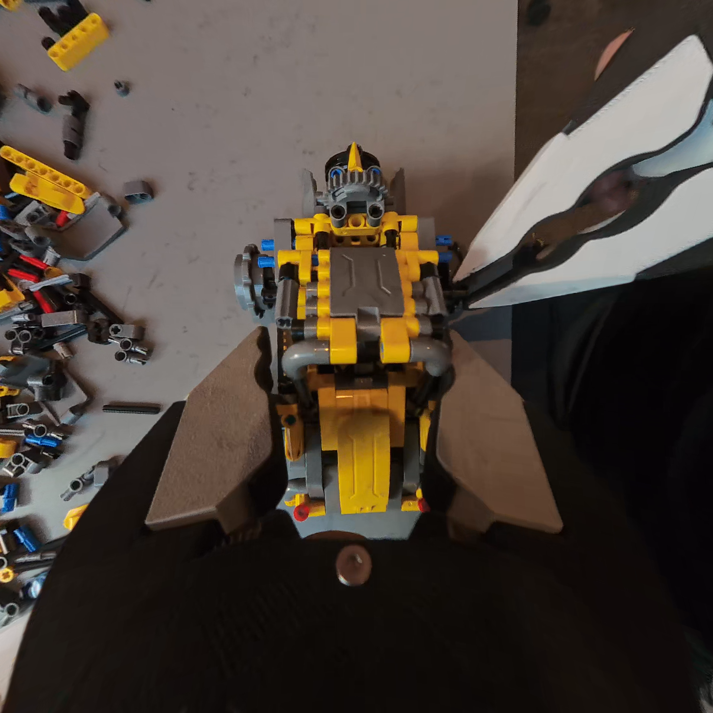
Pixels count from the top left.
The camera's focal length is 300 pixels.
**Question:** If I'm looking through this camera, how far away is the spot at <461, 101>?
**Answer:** Depth: 199mm.

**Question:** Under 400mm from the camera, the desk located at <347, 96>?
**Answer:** Yes.

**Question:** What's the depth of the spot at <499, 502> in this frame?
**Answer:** The spot at <499, 502> sits about 63mm away.

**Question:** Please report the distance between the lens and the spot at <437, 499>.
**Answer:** Roughly 72mm from the viewpoint.

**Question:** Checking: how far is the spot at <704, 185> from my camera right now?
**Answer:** Depth: 105mm.

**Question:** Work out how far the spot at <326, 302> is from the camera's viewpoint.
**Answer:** Depth: 97mm.

